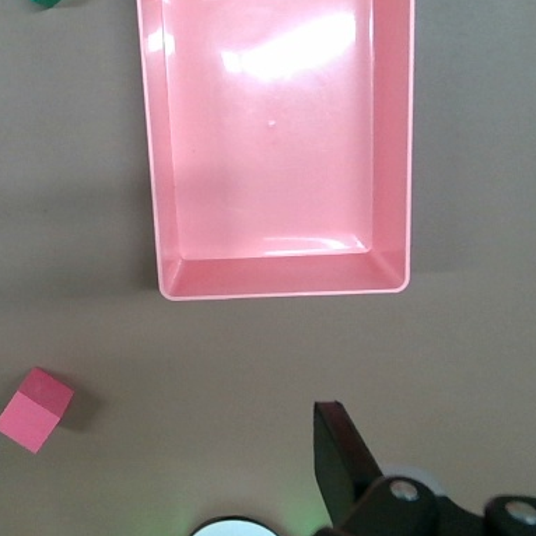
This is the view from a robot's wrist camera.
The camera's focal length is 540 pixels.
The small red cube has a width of 6.1cm.
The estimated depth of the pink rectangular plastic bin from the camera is 59.4cm.
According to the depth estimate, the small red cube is 62.8cm from the camera.
